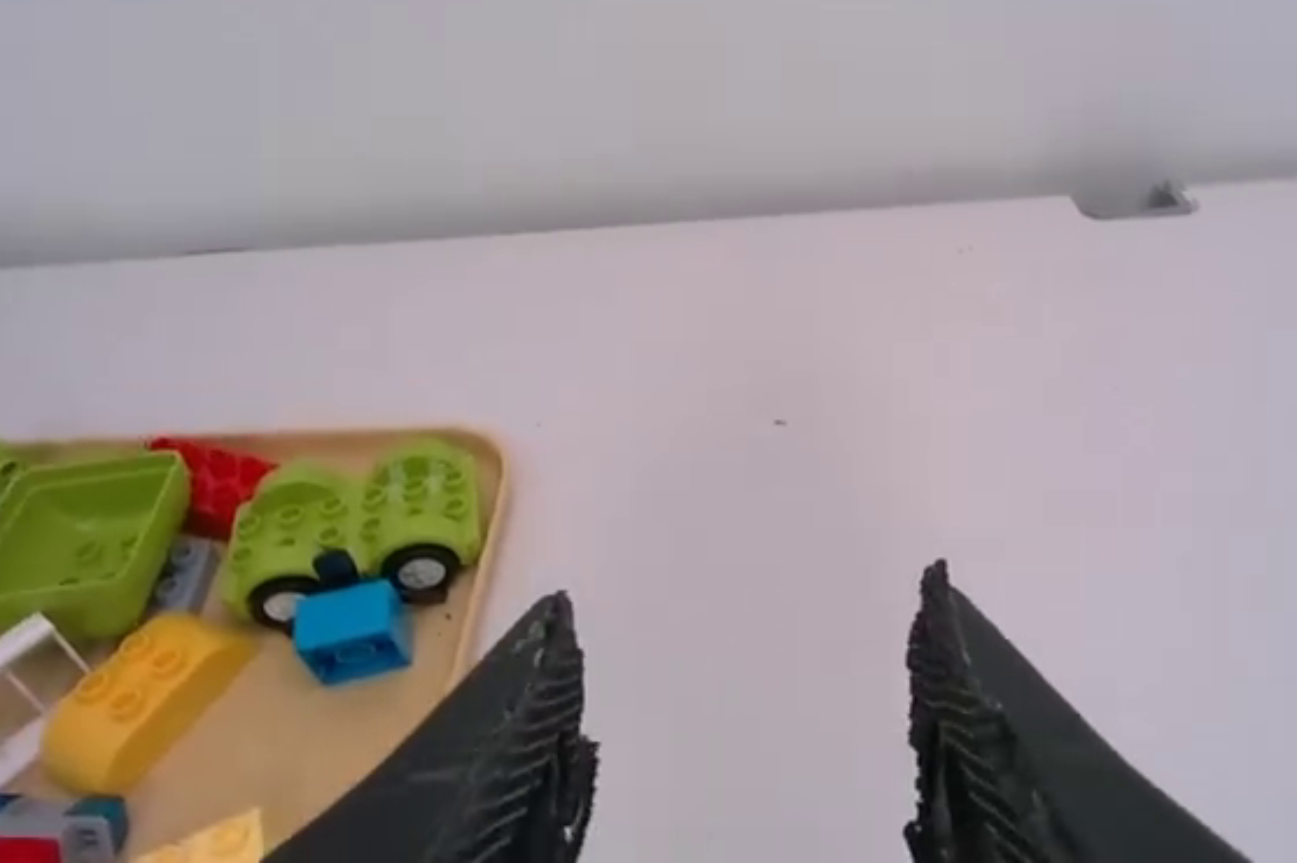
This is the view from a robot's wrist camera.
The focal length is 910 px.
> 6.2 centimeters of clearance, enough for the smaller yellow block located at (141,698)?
Yes
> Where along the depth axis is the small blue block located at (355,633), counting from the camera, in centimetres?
30.9 centimeters
